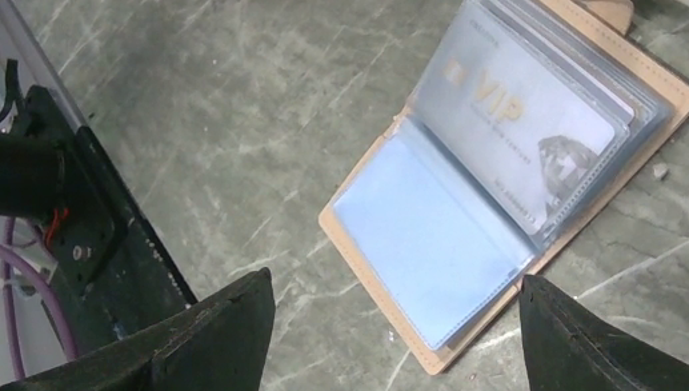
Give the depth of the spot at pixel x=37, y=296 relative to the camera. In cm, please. About 49.8 centimetres from the camera.
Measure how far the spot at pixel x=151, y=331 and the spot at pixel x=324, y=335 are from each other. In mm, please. Estimated: 204 millimetres.
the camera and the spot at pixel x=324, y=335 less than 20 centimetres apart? No
